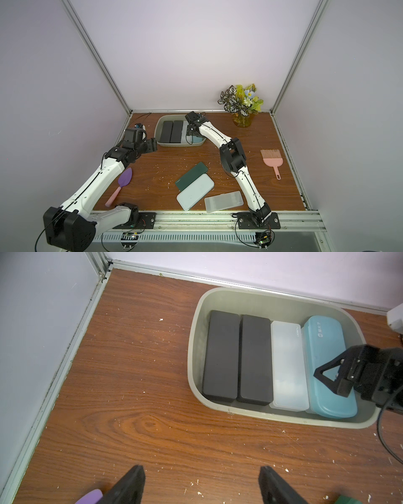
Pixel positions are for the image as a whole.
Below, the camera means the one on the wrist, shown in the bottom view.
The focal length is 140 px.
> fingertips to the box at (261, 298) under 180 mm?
No.
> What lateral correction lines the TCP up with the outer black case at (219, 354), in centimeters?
Right 4.0 cm.
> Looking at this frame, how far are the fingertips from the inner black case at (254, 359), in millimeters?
~256 mm.
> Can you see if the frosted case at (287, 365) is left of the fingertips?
No.
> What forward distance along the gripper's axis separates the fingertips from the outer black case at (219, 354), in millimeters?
~230 mm.
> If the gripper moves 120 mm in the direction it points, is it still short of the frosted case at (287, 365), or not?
Yes.
